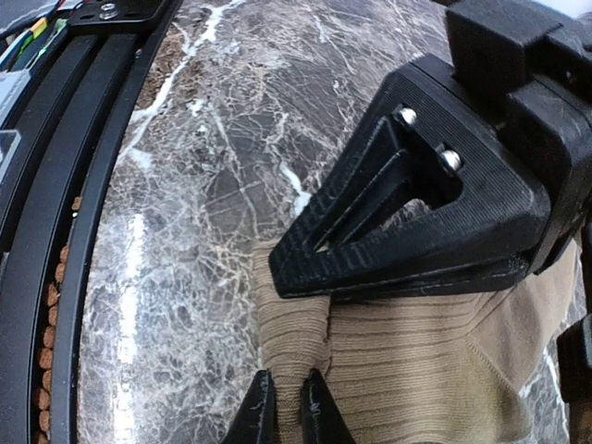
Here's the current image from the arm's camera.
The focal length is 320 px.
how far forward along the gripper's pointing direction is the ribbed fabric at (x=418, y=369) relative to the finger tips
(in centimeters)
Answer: Around 1.1 cm.
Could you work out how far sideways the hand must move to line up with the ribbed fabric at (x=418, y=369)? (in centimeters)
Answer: Right 5.1 cm.
